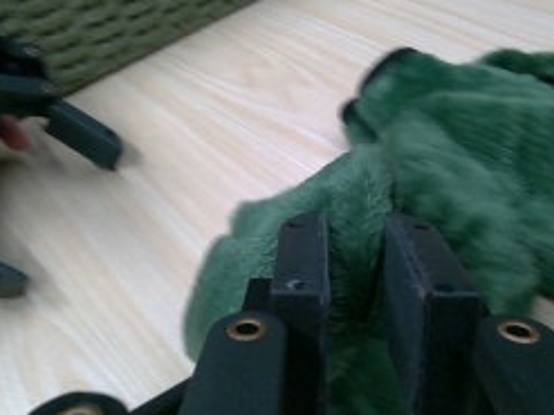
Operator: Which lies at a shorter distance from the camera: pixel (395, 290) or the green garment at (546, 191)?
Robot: It's pixel (395, 290).
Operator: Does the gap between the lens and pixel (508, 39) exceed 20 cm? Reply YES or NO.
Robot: YES
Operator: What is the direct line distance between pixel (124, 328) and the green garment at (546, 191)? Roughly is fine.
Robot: Roughly 17 cm in a straight line.
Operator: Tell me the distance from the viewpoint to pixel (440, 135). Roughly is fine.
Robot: 17 cm or so.
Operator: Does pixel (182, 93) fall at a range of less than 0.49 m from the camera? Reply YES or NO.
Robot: YES
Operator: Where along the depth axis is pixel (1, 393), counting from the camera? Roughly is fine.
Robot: Somewhere near 19 cm.
